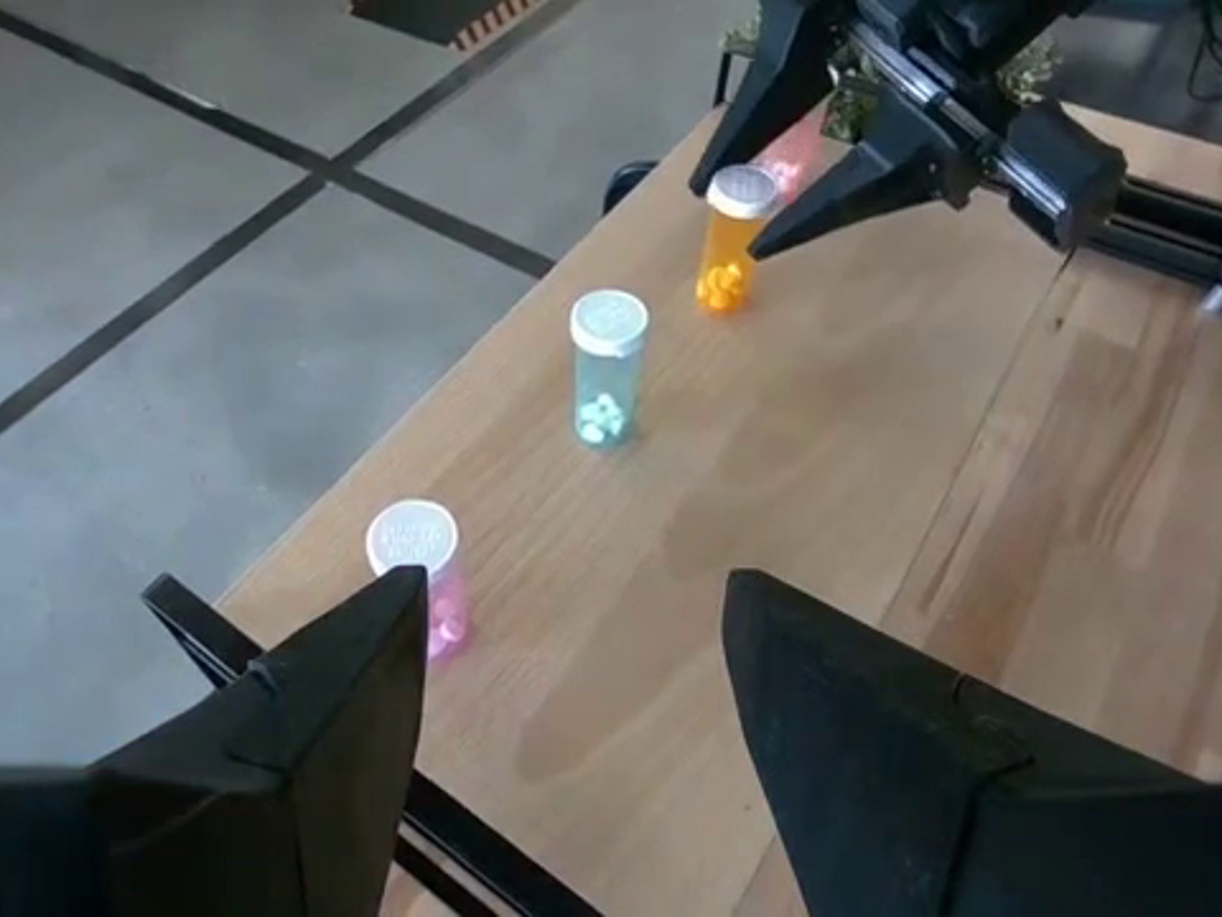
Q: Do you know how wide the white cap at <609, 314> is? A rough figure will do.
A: 3 cm
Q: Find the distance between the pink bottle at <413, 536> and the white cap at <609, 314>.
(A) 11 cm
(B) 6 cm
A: (A) 11 cm
